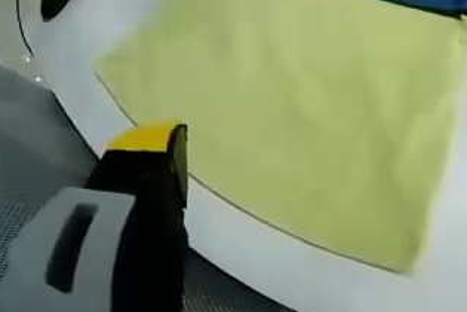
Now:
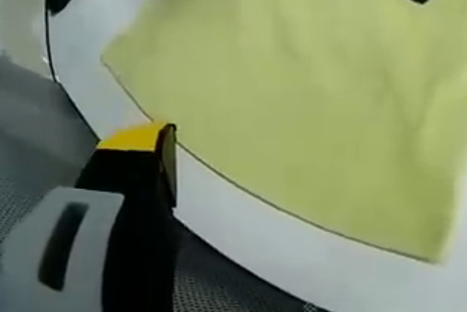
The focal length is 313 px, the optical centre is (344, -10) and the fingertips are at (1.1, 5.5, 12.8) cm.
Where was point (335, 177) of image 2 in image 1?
[316, 193]
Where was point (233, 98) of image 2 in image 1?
[223, 115]
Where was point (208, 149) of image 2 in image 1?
[198, 162]
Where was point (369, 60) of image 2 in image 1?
[354, 84]
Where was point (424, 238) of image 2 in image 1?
[398, 252]
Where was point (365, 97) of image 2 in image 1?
[348, 117]
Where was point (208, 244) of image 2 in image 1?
[195, 251]
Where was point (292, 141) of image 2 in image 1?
[277, 158]
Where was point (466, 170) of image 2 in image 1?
[439, 191]
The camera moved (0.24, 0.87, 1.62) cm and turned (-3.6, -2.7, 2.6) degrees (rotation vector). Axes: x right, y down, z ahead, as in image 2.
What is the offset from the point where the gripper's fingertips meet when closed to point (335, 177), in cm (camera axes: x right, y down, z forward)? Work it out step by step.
In image 1: (316, 193)
Lens distortion: too large to triangulate
Depth ≈ 17.2 cm
Right of the camera ≈ -0.5 cm
Down from the camera ≈ 11.7 cm
From the fingertips = (right, down, depth) - fingertips = (-0.5, 11.7, 17.2) - (1.1, 5.5, 12.8) = (-1.6, 6.2, 4.4) cm
Between the fingers? no
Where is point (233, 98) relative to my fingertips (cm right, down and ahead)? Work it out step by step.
In image 1: (223, 115)
Lens distortion: too large to triangulate
Depth ≈ 22.4 cm
Right of the camera ≈ -8.7 cm
Down from the camera ≈ 8.4 cm
From the fingertips = (right, down, depth) - fingertips = (-8.7, 8.4, 22.4) - (1.1, 5.5, 12.8) = (-9.8, 2.9, 9.6) cm
Between the fingers? no
